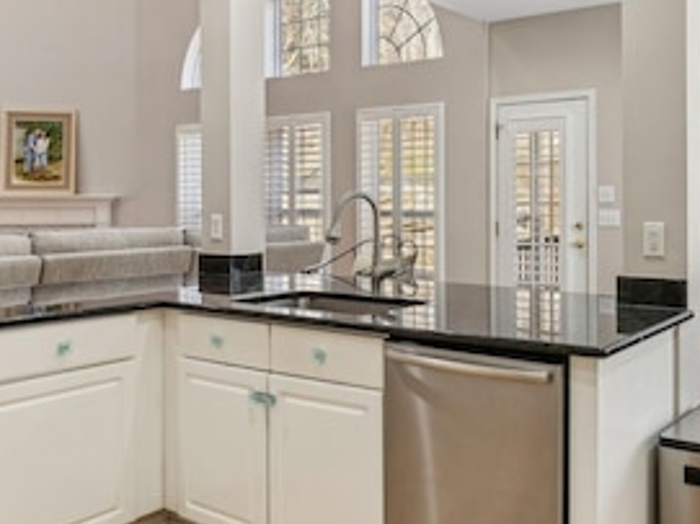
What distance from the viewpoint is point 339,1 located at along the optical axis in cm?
649

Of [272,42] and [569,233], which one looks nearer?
[569,233]

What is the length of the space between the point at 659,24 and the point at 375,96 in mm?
4292

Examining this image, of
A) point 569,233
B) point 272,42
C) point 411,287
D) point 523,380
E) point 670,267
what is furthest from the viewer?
point 272,42

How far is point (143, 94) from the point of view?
8152 millimetres

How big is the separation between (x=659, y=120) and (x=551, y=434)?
40.7 inches

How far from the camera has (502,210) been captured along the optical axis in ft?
18.3

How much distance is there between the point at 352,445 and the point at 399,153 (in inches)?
166

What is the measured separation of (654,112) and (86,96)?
695 centimetres

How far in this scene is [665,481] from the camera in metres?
1.92

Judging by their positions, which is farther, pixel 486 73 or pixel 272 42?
pixel 272 42

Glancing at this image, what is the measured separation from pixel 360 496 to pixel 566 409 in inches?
29.5

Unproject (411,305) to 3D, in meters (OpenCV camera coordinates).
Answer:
(0.23, 0.15, 2.53)

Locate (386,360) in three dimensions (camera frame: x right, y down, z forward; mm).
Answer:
(118, 272, 2104)

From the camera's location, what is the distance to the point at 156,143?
26.3 ft

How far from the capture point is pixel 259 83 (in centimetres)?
355

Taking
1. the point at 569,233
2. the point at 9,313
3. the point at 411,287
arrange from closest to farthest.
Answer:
the point at 9,313 → the point at 411,287 → the point at 569,233

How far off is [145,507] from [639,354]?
5.92 feet

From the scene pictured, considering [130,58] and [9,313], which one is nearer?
[9,313]

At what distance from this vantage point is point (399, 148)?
6.16 meters

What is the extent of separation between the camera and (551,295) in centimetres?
253

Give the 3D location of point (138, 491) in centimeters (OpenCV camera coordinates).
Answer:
(-68, 78, 278)

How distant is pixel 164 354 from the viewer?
2820 mm
